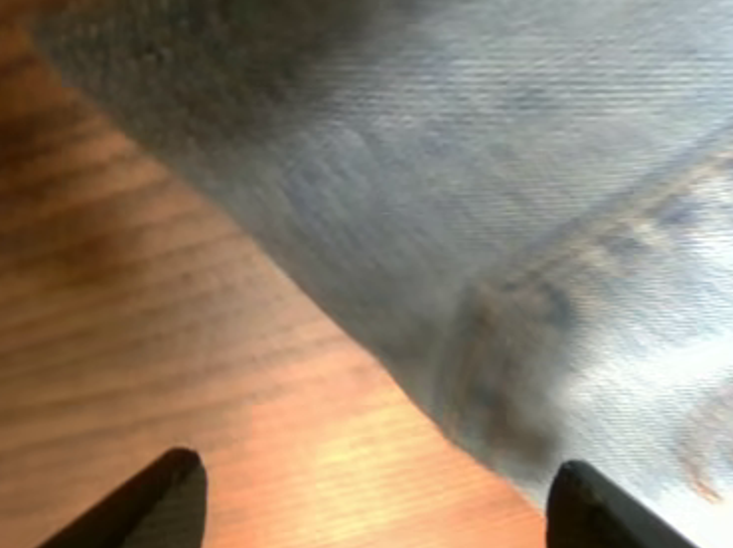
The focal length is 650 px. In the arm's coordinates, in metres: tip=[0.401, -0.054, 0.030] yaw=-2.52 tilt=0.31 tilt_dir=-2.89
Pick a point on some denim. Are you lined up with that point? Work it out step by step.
Denim: pixel (519, 74)
Where the gripper would land: (321, 327)
Offset right in the image: about 0.034 m
Offset up in the image: about 0.048 m
Image right, in the arm's axes = (cos(yaw), sin(yaw)) = (cos(-2.52), sin(-2.52)) = (-0.813, -0.582)
Image up, in the arm's axes = (-sin(yaw), cos(yaw)) = (0.582, -0.813)
Move = offset right * image right + offset up * image up = 0.034 * (-0.813, -0.582) + 0.048 * (0.582, -0.813) = (0.000, -0.059) m
Target = tip + move = (0.401, -0.054) + (0.000, -0.059) = (0.401, -0.113) m
Distance to move = sqrt(0.000^2 + (-0.059)^2) = 0.059 m
Lined up (within 0.02 m)? 0.059 >= 0.02, so no
